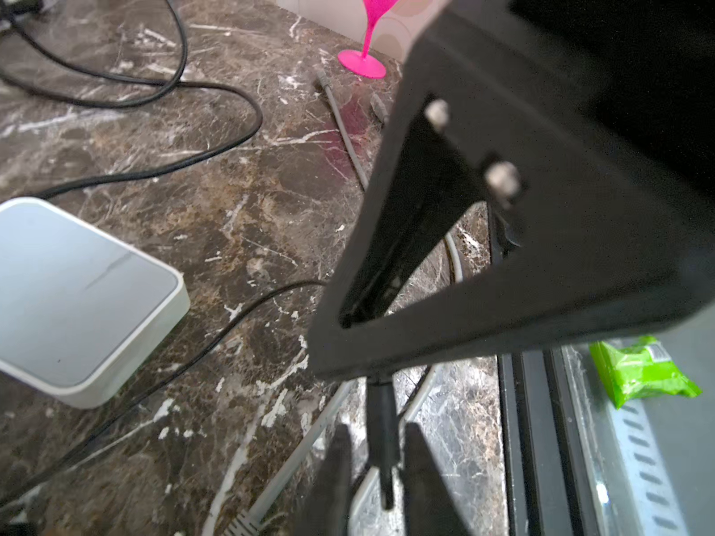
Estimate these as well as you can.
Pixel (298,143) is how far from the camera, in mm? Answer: 306 mm
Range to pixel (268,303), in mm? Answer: 202 mm
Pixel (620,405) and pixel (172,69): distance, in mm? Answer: 491 mm
